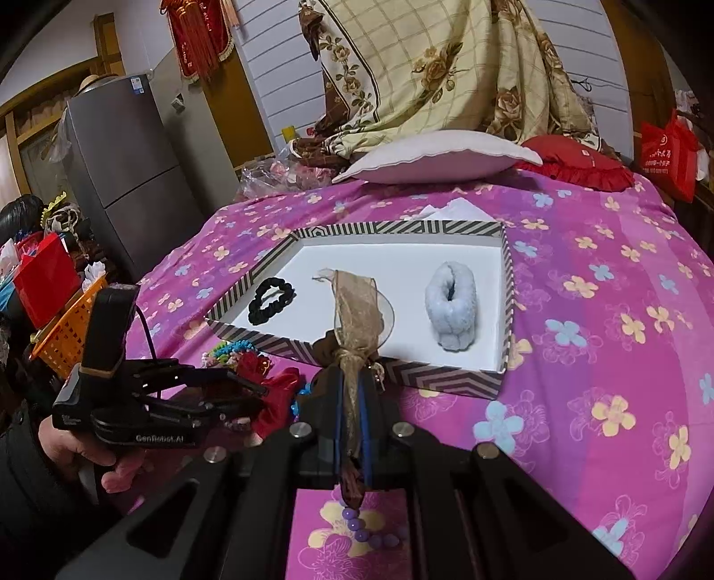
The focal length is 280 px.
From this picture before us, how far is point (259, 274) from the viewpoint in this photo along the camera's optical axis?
0.390 metres

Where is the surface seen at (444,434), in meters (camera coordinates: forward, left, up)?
(0.168, -0.070, -0.091)

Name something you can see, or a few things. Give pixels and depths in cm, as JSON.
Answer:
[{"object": "gauze ribbon", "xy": [357, 321], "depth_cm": 14.3}, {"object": "pale fluffy scrunchie", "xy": [451, 308], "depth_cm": 19.4}, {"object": "pink pillow", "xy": [442, 156], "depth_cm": 44.0}, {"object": "striped-rim white tray", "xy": [446, 379], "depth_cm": 17.8}, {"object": "black scrunchie", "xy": [271, 300], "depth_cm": 36.3}, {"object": "red bow clip", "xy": [272, 393], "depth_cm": 21.6}]

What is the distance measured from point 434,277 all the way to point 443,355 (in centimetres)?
6.9

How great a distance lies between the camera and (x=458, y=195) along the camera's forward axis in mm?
471

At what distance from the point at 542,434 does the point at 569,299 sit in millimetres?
156

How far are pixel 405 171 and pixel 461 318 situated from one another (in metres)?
0.414

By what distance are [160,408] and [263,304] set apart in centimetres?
22.2

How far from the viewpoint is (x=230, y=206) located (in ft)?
3.039

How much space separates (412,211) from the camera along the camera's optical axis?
1.565ft

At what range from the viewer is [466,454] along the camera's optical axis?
0.215ft

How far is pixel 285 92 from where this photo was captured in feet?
3.301

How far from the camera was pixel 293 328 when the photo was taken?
304 millimetres

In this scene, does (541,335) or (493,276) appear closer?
(541,335)

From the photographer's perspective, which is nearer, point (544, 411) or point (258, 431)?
point (544, 411)

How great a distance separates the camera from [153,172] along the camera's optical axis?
108.7 centimetres

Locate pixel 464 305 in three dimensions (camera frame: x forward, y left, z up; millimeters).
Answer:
(193, -90, 0)

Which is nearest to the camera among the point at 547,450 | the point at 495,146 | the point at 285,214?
the point at 547,450
